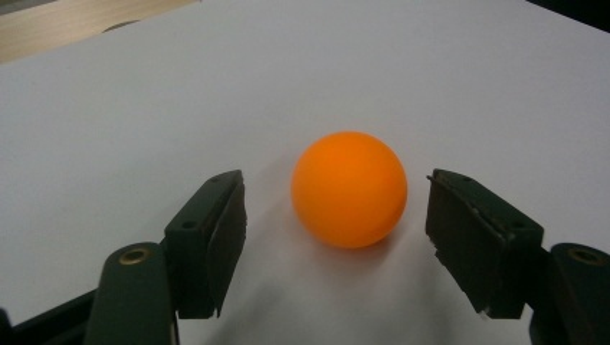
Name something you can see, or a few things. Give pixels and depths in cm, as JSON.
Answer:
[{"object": "orange ball", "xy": [348, 189], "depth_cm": 9.3}]

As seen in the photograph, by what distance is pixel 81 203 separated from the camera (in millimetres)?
120

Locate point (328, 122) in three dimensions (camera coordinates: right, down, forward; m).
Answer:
(0.012, -0.025, 0.154)

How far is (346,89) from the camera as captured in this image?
16.9cm

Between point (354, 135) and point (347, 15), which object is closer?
point (354, 135)

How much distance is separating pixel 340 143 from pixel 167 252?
0.058 meters

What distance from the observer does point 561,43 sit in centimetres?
21.0

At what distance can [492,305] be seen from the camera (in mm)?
68

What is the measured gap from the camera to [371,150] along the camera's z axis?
0.316 feet

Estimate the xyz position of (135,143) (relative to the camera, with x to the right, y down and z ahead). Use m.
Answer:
(-0.076, -0.013, 0.139)

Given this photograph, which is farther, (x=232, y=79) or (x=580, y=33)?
(x=580, y=33)

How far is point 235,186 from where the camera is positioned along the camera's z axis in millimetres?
88

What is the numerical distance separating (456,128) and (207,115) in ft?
0.407

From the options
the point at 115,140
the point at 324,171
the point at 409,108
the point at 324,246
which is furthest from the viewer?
the point at 409,108

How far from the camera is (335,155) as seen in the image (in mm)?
96

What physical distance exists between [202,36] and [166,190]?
4.39 inches

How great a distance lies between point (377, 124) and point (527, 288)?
10.3cm

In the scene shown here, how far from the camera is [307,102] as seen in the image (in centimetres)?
16.2
